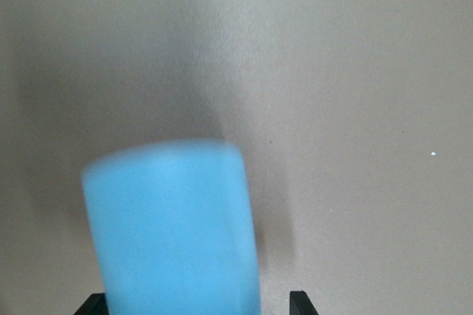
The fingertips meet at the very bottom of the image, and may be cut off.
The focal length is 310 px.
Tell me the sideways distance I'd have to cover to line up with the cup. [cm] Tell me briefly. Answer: Probably 0.9 centimeters to the left.
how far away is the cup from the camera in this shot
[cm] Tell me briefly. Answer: Somewhere near 11.6 centimeters.
